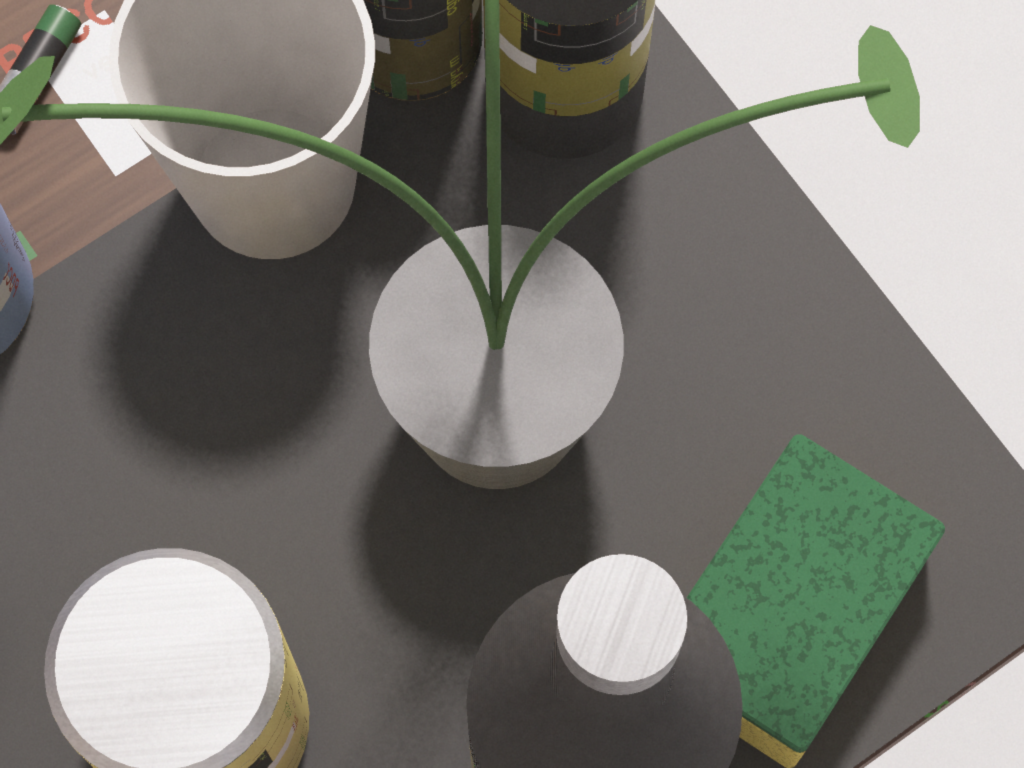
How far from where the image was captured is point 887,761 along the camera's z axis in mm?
1574

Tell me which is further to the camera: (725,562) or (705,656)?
(725,562)

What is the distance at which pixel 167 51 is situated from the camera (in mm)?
875

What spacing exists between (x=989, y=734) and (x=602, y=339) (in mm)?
819

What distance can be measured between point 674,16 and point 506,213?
0.82 meters

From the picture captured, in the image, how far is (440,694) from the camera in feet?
2.90

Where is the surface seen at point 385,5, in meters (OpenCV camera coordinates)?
(-0.044, -0.130, 0.870)

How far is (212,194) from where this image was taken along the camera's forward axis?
847 millimetres

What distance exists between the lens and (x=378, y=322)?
0.84 m

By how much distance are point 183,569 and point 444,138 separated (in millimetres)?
233

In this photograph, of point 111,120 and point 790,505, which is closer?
point 790,505

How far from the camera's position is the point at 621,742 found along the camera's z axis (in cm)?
64.6

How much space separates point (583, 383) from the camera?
837mm

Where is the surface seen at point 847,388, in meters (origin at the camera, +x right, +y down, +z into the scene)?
(0.122, 0.002, 0.917)

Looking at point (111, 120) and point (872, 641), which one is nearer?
point (872, 641)

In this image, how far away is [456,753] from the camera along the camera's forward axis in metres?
0.88

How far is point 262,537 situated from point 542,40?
20.4cm

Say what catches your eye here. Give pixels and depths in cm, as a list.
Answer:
- bottle [604, 677]: 58.1 cm
- sponge [809, 589]: 85.3 cm
